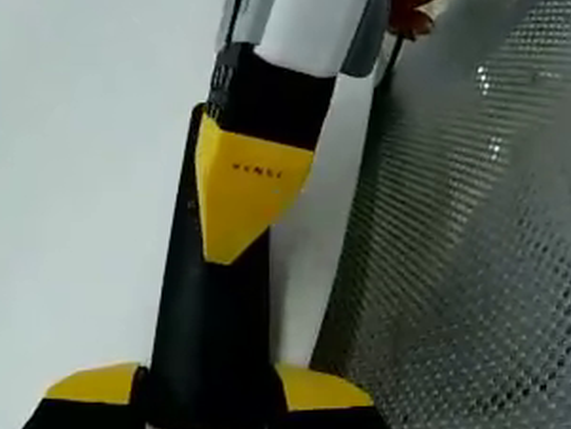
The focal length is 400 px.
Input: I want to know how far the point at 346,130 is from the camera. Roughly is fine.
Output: about 21cm
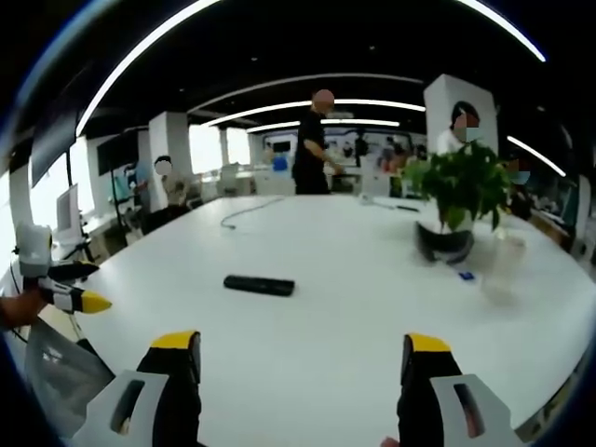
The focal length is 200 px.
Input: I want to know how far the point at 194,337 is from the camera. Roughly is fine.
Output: about 8cm
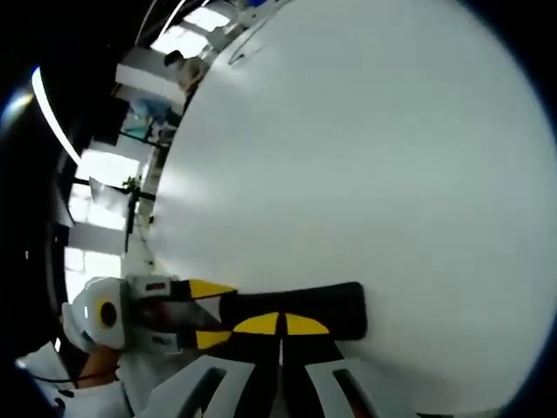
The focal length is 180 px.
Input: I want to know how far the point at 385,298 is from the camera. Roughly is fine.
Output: about 9cm
